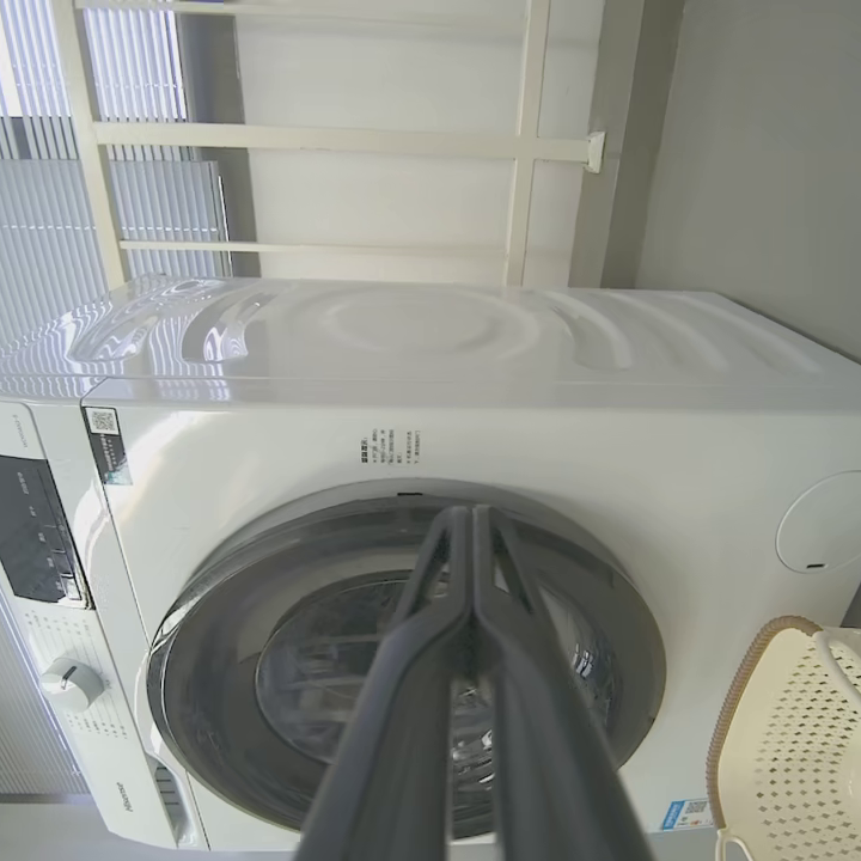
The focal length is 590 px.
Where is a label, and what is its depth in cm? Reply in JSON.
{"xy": [99, 416], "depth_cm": 38.7}
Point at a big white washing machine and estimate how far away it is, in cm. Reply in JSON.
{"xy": [217, 444], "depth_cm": 39.7}
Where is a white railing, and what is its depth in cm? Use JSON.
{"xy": [519, 147], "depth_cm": 109.1}
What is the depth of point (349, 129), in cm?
105.4
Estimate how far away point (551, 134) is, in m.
1.105
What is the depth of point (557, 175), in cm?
114.0
